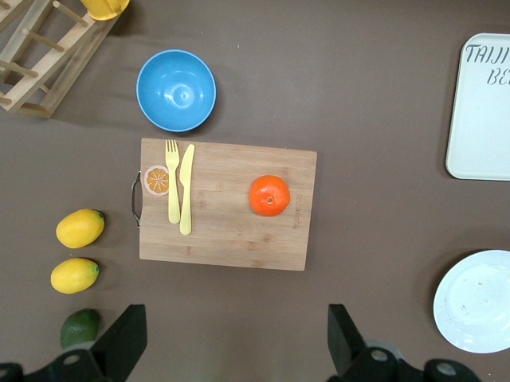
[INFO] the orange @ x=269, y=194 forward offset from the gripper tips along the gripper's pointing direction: 375 mm.
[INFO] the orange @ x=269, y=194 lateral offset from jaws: Right: 31 mm.
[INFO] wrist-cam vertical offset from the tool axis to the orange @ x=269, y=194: Up: 29 mm.
